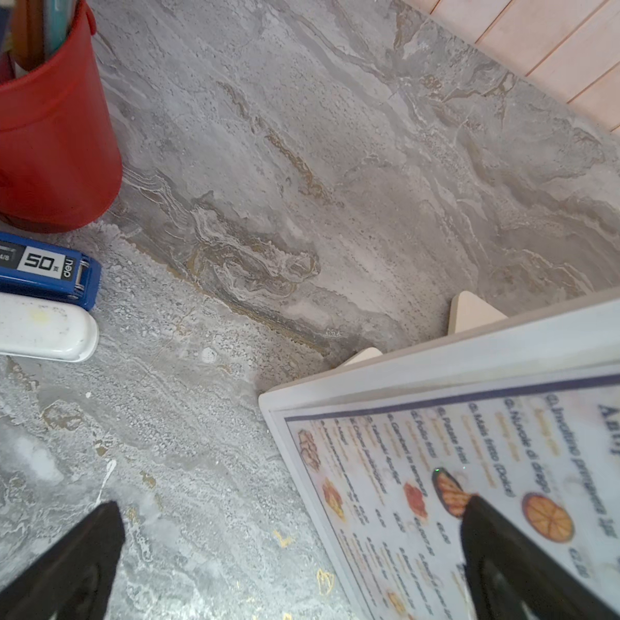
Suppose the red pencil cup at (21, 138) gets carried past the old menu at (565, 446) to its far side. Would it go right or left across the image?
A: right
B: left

A

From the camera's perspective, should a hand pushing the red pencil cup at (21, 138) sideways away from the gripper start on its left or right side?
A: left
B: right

B

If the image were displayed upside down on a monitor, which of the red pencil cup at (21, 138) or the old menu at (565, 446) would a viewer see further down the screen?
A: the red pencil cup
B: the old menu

A

